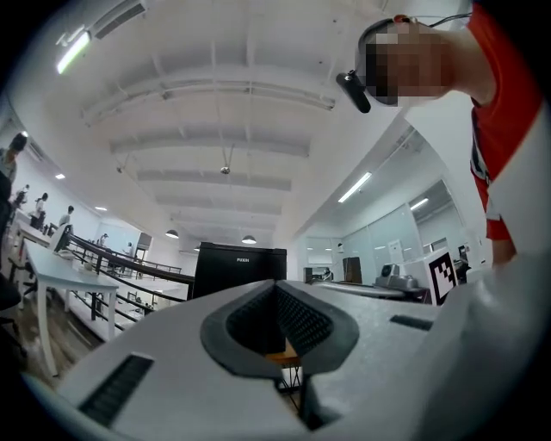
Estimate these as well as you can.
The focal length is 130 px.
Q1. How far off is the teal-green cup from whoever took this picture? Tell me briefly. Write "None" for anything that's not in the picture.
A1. None

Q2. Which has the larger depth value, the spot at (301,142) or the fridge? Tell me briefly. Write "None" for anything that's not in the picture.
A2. The spot at (301,142) is the more distant one.

